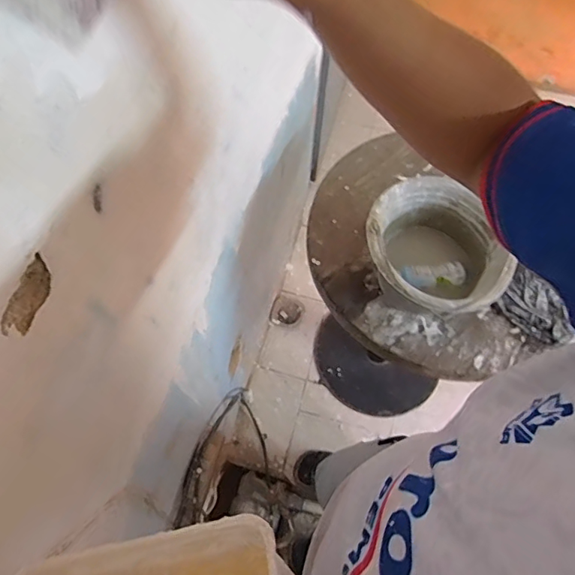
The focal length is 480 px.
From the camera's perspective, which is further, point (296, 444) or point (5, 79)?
point (296, 444)

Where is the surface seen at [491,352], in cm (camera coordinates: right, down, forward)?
(38.0, 12.1, 90.6)

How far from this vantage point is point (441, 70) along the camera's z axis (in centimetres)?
36.4

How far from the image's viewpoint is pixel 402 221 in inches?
38.20

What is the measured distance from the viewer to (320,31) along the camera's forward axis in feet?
1.138

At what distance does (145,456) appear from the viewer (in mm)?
773

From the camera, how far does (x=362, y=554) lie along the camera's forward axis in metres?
0.401

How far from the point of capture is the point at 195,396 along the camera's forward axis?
0.970 meters

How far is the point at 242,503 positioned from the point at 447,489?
1.298 m

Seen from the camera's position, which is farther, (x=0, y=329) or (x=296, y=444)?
(x=296, y=444)

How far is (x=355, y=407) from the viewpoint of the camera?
5.369 ft

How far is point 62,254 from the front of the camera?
389mm

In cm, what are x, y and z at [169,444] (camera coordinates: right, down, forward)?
(-21.6, 28.8, 88.1)

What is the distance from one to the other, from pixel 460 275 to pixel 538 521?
27.99 inches

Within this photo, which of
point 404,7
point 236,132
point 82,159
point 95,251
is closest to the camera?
point 404,7

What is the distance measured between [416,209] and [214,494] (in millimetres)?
1039

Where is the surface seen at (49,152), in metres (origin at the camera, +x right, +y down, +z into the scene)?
(-0.168, -0.096, 0.339)

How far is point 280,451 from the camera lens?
1.547 metres

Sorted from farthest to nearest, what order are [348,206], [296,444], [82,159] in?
[296,444]
[348,206]
[82,159]

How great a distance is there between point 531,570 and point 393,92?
0.315m

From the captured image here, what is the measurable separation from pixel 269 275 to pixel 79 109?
1.348 meters

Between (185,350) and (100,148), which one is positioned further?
(185,350)

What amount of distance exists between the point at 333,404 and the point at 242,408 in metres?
0.306
